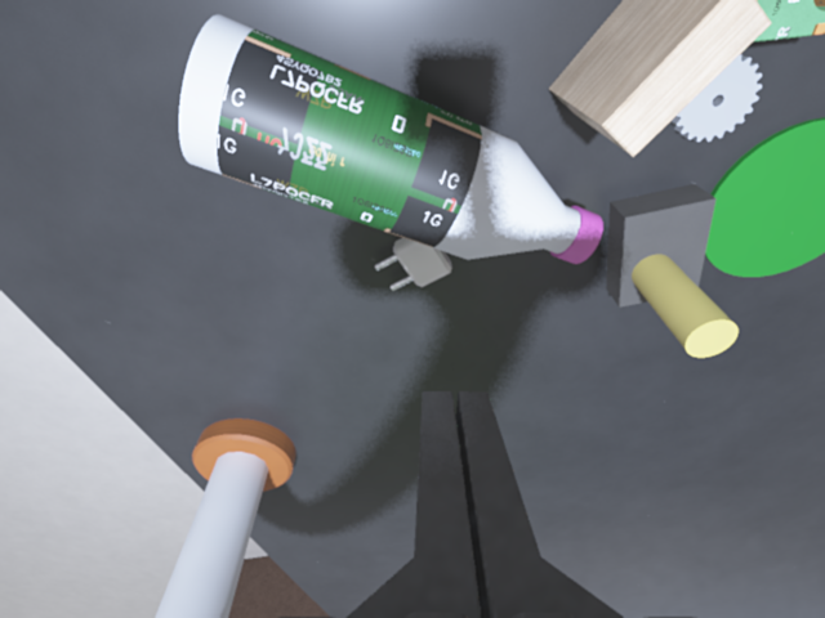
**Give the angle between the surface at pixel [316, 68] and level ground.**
Approximately 70 deg.

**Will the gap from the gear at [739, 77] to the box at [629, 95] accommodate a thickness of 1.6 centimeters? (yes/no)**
Yes.

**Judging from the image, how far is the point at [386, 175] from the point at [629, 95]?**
Approximately 10.0 centimeters.

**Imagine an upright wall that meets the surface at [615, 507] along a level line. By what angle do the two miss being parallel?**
Approximately 90 deg.

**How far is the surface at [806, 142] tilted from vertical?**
Approximately 90 deg.

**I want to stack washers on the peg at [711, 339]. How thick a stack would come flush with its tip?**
Approximately 6.6 centimeters.

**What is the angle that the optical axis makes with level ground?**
Approximately 53 deg.

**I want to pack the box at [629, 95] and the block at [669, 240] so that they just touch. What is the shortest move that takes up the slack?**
Approximately 6.3 centimeters.

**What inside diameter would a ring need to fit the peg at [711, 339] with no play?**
Approximately 2.5 centimeters.

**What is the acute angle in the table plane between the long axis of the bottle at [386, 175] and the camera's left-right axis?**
Approximately 22 deg.

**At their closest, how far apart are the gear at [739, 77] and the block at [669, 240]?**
Approximately 2.8 centimeters.

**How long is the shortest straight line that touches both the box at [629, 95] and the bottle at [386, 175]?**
Approximately 2.8 centimeters.

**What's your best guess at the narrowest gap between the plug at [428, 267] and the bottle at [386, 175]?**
Approximately 1.0 centimeters.

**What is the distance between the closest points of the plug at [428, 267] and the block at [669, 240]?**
Approximately 10.4 centimeters.

